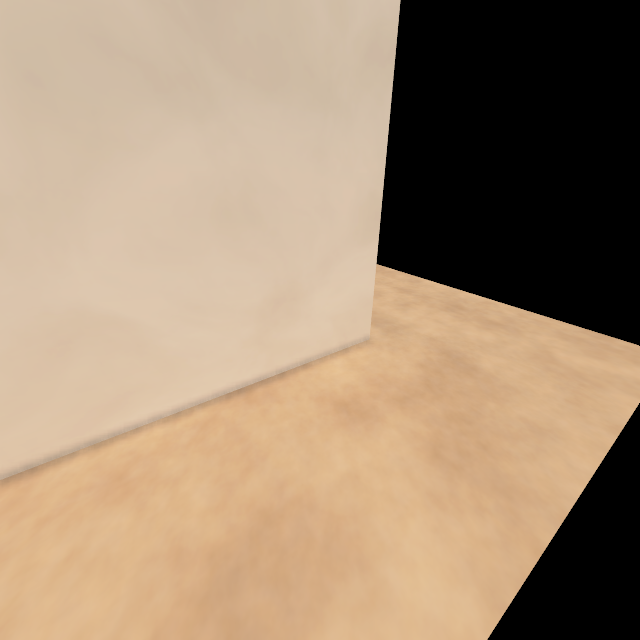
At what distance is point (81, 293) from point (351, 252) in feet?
2.391

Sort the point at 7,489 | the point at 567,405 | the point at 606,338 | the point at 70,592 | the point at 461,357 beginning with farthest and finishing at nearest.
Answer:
the point at 606,338 > the point at 461,357 > the point at 567,405 > the point at 7,489 > the point at 70,592

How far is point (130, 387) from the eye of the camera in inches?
24.74

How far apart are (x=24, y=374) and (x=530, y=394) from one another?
1368 millimetres

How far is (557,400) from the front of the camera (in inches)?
28.82

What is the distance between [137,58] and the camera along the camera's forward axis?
16.25 inches

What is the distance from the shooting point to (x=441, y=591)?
0.388 meters

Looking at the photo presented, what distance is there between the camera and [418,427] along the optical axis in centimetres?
66.0

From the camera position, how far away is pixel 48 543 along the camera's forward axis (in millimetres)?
456

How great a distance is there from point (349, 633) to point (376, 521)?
154mm

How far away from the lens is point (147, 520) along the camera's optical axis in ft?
1.590

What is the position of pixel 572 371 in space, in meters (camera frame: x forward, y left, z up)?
(0.846, -0.926, -0.189)

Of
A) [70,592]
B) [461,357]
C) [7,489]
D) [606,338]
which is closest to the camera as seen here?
[70,592]

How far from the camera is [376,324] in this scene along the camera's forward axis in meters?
1.186

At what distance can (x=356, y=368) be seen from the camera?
2.922 ft

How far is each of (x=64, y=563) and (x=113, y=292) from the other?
20.72 inches

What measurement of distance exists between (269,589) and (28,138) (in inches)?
34.18

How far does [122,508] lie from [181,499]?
0.403 ft

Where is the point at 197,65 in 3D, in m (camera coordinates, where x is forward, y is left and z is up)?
(0.453, 0.240, 0.500)

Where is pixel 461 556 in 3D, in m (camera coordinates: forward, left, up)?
(0.425, -0.261, -0.436)

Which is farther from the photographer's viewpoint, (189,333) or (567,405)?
(567,405)

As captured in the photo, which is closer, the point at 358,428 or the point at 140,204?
the point at 140,204

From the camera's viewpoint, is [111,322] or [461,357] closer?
[111,322]
